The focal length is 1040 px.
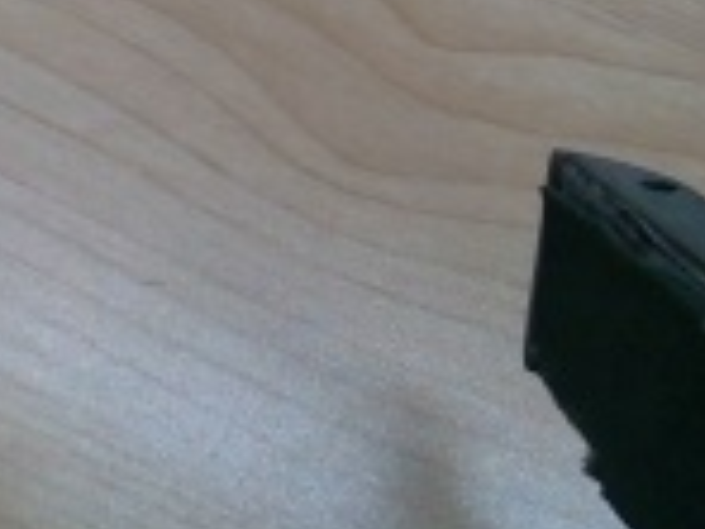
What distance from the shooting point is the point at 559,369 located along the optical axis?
10.0 centimetres

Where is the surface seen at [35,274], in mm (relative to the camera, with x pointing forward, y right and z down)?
(134, -42, 2)

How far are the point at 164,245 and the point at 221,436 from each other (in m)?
0.027

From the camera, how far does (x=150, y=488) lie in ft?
0.413

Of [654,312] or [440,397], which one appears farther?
[440,397]

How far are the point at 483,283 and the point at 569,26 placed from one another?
46 mm

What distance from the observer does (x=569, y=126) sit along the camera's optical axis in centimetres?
15.7

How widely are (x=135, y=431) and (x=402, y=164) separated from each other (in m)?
0.053

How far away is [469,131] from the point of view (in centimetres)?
15.4

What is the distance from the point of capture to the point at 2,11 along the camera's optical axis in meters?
0.150

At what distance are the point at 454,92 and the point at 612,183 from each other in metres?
0.065

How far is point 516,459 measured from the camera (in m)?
0.135

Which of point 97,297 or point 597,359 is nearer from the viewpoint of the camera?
point 597,359

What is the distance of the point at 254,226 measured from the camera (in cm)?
14.2

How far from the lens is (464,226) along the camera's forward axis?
0.147 m

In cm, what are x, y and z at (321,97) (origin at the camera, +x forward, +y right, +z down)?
(15.2, -0.5, -2.4)

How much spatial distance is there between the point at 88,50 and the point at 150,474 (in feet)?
0.209

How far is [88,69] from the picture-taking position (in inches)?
5.84

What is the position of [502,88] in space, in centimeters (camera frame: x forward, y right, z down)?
(15.8, 2.1, -2.6)

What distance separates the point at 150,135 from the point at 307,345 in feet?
0.122

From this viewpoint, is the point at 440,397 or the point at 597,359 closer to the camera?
the point at 597,359
